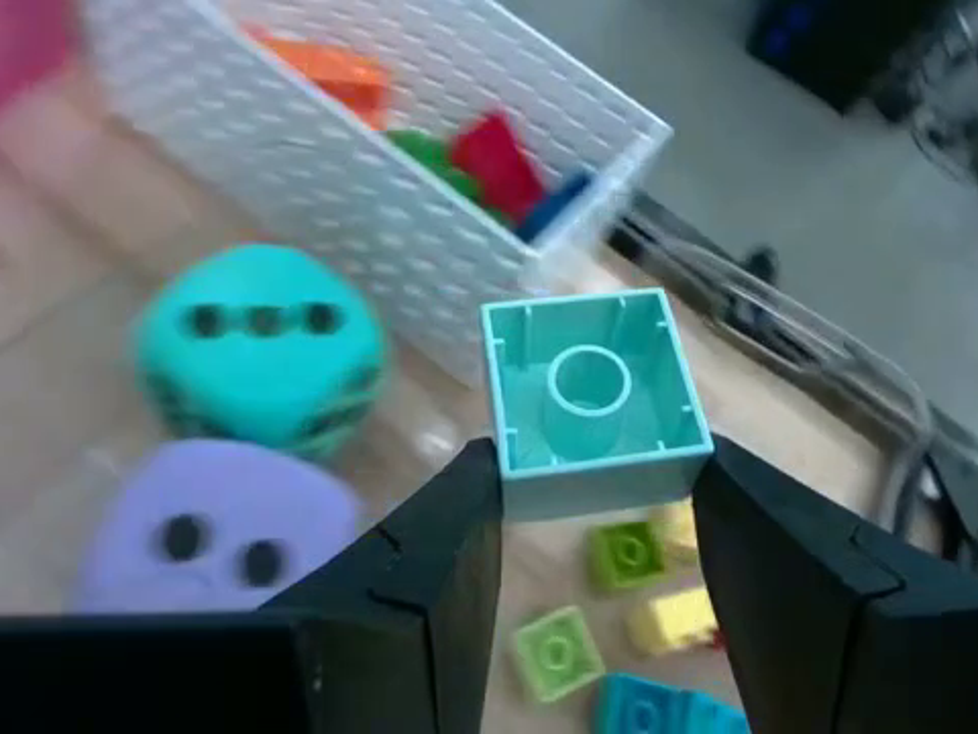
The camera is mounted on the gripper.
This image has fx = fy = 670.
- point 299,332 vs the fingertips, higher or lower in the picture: Higher.
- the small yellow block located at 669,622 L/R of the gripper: Right.
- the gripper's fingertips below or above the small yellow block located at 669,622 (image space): Above.
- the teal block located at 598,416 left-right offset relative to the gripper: Left: 0.3 centimetres.
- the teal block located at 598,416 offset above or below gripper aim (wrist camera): Up: 1.3 centimetres.
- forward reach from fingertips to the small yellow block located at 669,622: 15.5 centimetres.
